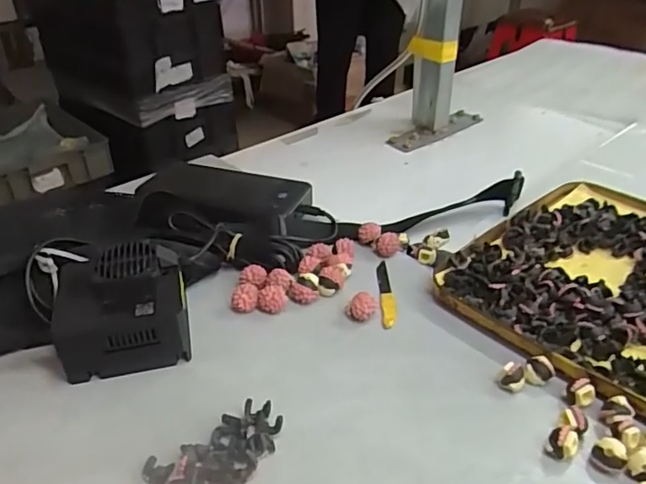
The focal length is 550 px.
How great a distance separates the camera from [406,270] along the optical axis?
1.493 ft

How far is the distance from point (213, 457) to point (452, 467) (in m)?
0.129

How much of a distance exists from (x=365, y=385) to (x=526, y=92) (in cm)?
66.8

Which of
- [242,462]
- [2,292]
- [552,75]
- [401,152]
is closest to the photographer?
[242,462]

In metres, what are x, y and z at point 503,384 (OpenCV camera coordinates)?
(0.112, 0.089, 0.343)

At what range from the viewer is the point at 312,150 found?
2.314 ft

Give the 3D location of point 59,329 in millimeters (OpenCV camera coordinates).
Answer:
(-158, 52, 332)

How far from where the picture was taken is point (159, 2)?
1.670 m

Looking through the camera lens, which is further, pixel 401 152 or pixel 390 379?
pixel 401 152

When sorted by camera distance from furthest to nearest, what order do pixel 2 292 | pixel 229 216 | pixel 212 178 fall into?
pixel 212 178, pixel 229 216, pixel 2 292

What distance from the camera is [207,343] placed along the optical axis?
0.382m

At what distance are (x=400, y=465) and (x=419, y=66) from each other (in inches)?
20.52

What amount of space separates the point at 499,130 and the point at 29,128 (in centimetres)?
188.8

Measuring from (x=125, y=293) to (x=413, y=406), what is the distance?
0.625ft

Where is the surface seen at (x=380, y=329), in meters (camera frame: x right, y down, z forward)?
(0.041, 0.062, 0.392)

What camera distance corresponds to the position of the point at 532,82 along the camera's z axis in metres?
0.868

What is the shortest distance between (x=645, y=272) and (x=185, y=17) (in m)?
1.694

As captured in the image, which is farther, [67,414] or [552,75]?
[552,75]

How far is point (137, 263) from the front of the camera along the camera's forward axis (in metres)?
0.359

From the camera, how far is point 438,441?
1.027 feet

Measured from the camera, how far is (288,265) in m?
0.432

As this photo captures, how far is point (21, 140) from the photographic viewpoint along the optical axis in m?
2.042

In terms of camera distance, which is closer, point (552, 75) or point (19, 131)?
point (552, 75)
